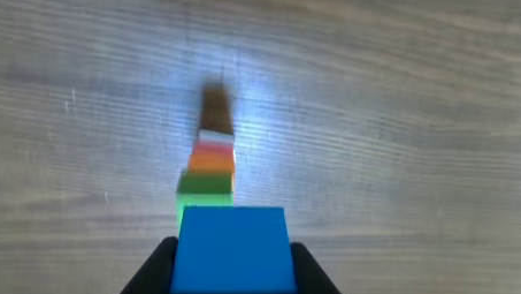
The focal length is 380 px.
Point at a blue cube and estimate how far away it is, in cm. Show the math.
Location: (235, 289)
Endpoints: (173, 277), (293, 277)
Apparent size = 293 − 173 = 120 px
Actual size ≈ 2.5 cm
Distance = focal length × actual size ÷ apparent size = 380 × 2.5 ÷ 120 = 7.9 cm
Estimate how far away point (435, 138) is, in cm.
27.4
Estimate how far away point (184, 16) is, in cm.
24.2
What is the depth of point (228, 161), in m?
0.21
